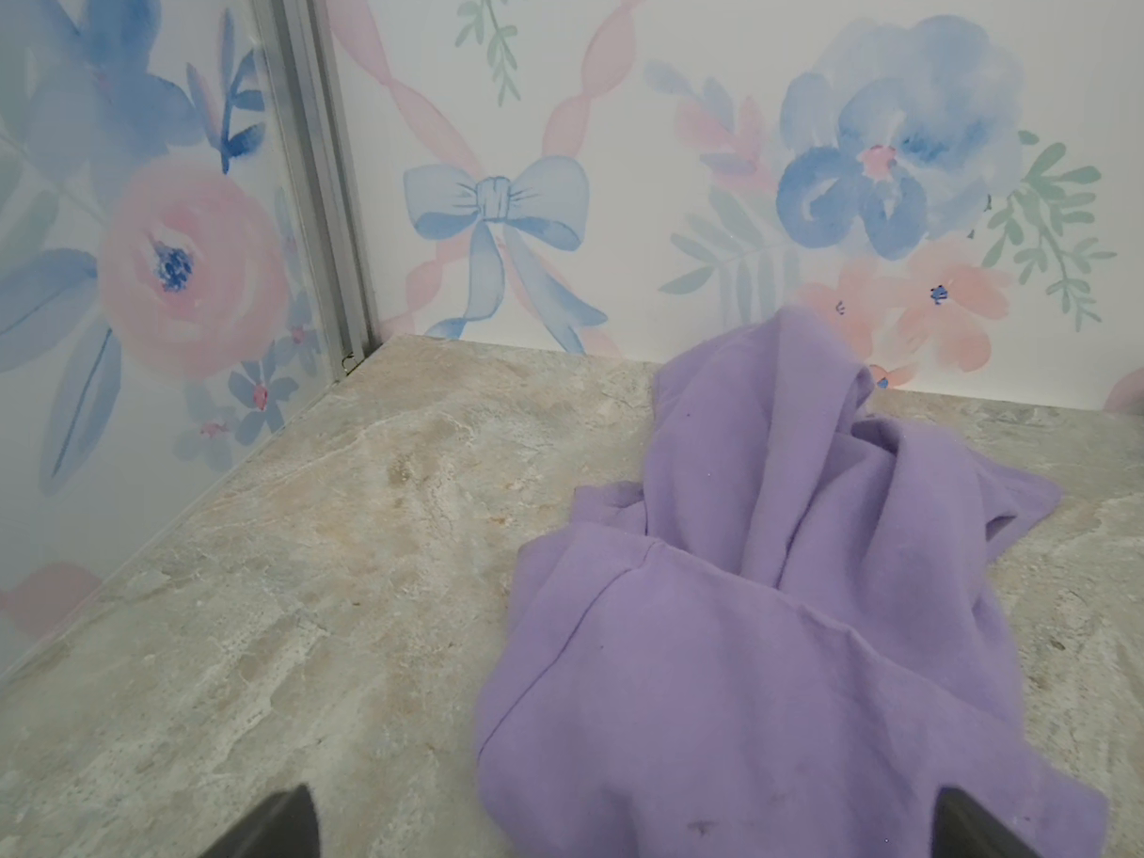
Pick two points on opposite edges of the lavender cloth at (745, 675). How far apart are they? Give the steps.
Real size: about 17.6 cm
Edges: (477, 716), (1012, 636)
Size in pixels = sqrt((1012 - 477)^2 + (716 - 636)^2) = 541 px
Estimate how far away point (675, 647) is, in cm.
19.4
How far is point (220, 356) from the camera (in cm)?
41.3
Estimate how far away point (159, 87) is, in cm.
34.7
